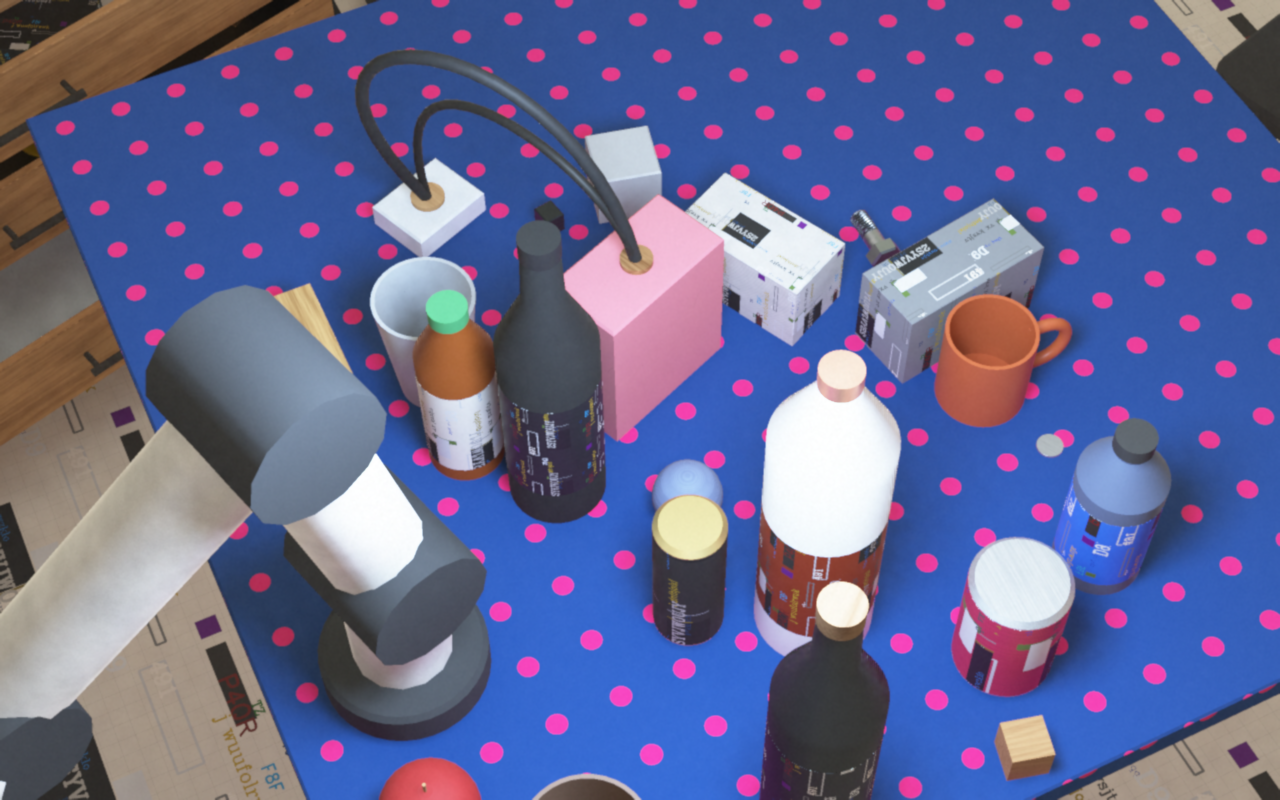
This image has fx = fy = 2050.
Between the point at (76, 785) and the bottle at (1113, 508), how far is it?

Just about 4.7 ft.

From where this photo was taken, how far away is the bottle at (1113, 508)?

Close to 4.8 ft.

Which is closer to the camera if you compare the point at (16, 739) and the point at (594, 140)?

Looks like the point at (16, 739).

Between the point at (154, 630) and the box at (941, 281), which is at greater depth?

It would be the point at (154, 630).

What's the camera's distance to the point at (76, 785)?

Roughly 7.9 ft.

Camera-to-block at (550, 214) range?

Estimated at 5.7 ft.

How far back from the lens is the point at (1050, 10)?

6.2 ft, roughly.

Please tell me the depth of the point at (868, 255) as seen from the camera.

Estimated at 5.6 ft.

